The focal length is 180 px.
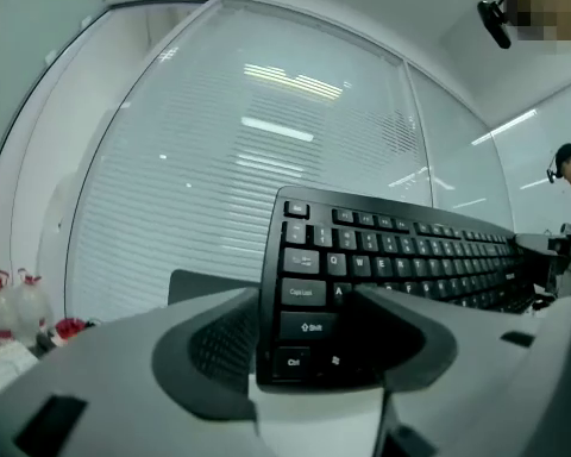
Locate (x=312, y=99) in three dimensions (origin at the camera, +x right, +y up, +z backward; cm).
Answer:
(9.1, 47.7, -55.4)

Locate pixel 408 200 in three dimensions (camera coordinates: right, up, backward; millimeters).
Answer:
(465, 96, -579)

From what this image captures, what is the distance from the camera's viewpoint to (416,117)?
0.659 metres

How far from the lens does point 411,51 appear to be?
0.737m

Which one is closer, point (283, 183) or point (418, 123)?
point (283, 183)

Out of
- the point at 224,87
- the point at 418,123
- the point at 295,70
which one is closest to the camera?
the point at 224,87

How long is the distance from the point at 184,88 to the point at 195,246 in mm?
518

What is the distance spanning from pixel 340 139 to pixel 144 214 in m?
0.638

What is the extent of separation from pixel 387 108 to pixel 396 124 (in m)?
0.091

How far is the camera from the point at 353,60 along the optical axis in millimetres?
647

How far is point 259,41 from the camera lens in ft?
1.790

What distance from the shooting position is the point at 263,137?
0.497m

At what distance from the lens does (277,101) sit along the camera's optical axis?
52.3 centimetres

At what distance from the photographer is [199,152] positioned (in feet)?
1.490

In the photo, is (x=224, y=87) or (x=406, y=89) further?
(x=406, y=89)

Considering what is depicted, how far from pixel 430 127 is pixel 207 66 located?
1078 mm

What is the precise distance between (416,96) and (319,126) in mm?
730

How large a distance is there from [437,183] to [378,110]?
42.9 cm

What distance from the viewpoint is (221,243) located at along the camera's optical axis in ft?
1.451

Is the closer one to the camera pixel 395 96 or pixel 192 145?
pixel 192 145

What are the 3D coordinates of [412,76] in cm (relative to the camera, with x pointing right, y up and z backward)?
(78.1, 93.7, -71.0)

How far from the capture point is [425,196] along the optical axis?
0.598 metres

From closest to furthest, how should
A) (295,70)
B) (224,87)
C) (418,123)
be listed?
(224,87) → (295,70) → (418,123)
